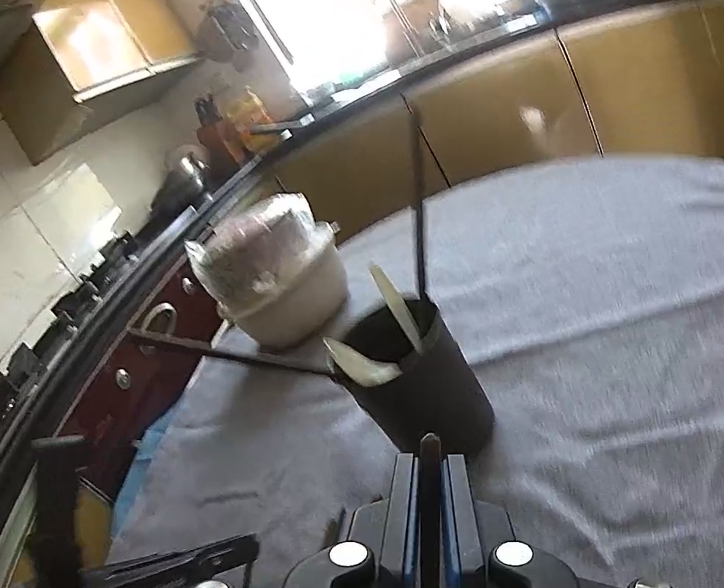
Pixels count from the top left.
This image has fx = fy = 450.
Depth of the spot at pixel (179, 114) minus depth of the spot at pixel (548, 128)? I need it in centimetres. Round it. Digits only.
68
Depth of the spot at pixel (98, 157) minus depth of the spot at pixel (675, 567)? I need it in centimetres. Round it. Digits only.
121
Depth of the spot at pixel (56, 210) minus depth of the spot at pixel (82, 506)? I need it in centimetres. Round it. Digits only.
68
camera to the spot at pixel (309, 292) distance pls
I need it in centimetres. Round it. Digits only.
53
